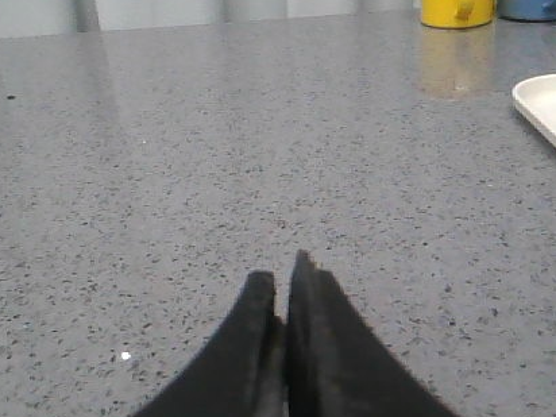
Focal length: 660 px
Say whether the surface at (459, 123) is located less than 90 cm from the camera that shot this.
Yes.
Distance from the surface at (483, 93) to the surface at (158, 169)? No need to be exact.
22 cm.
How far off is the surface at (483, 93) from whoever took this picture? No need to be exact.
44 cm.
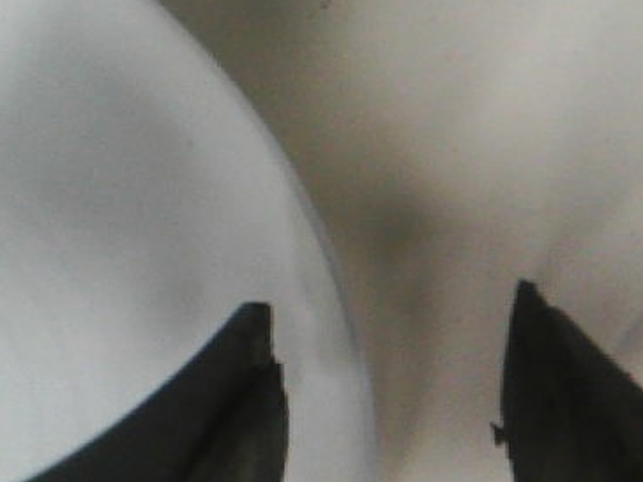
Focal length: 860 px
Say whether the surface at (481, 158) is located less than 30 cm from the camera that shot this.
Yes.
Distance from the surface at (306, 359) to the surface at (481, 158)? No need to be exact.
4 cm.
How far off is the surface at (278, 255) from whoever took this picture? No need to be exact.
14 cm.
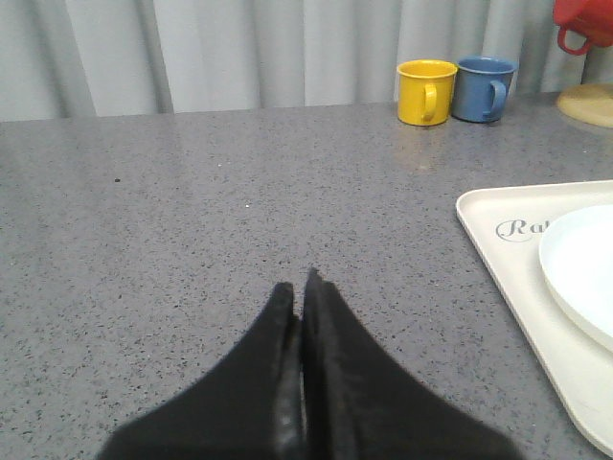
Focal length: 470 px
Say whether the surface at (316, 295) is located less than 5.1 cm from the camera that shot this.
No.
Distance from the surface at (259, 304) to the surface at (219, 69)? No need to be exact.
44 cm.
How far off is the surface at (219, 69) from whoever took this picture? No need to be exact.
68 cm.
